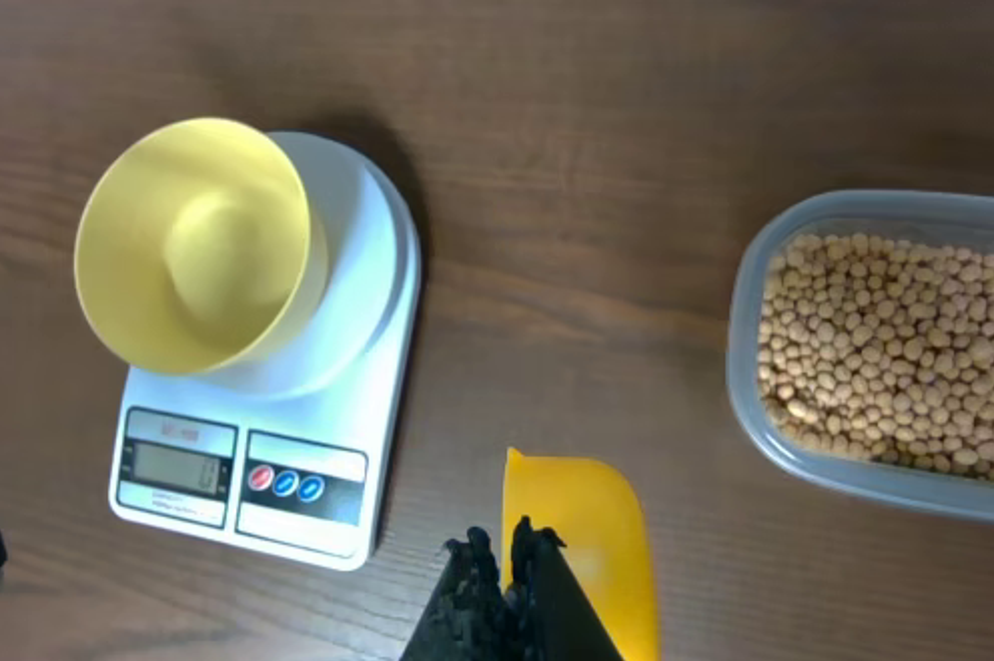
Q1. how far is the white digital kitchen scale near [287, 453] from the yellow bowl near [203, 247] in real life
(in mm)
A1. 116 mm

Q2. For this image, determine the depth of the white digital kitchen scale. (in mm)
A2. 335 mm

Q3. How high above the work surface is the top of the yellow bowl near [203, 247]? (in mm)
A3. 85 mm

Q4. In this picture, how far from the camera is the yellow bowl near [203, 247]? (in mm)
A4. 339 mm

